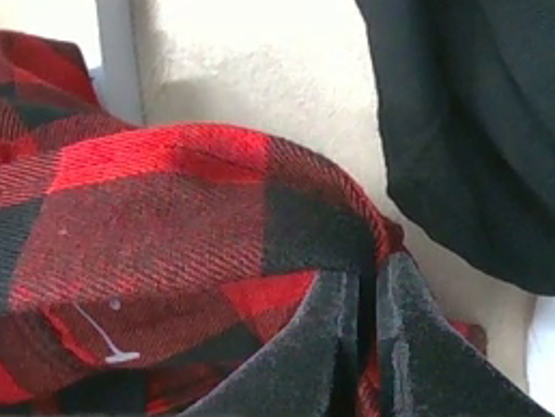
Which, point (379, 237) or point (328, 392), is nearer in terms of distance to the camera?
point (328, 392)

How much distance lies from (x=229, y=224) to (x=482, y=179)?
7.3 cm

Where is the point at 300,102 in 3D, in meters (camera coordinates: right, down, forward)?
(0.008, -0.033, 0.265)

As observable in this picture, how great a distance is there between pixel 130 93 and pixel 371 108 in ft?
0.27

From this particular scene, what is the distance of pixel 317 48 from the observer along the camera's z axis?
10.30 inches

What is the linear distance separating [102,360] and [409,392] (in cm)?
13.0

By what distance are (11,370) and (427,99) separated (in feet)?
0.38

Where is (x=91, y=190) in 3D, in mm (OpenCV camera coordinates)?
(-30, -3, 144)

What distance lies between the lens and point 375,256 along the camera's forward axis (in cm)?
14.2

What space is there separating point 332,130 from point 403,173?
0.08 meters

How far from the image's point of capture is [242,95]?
0.900 ft

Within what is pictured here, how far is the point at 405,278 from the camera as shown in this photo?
12.8 cm

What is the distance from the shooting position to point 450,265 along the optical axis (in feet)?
0.81

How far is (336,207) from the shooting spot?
5.64 inches

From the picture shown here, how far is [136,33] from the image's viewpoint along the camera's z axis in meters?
0.29

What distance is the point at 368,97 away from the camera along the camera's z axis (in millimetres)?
255

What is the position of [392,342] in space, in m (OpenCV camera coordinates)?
(0.014, 0.016, 0.102)

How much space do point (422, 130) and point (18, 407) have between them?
0.393ft

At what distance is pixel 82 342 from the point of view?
0.20m
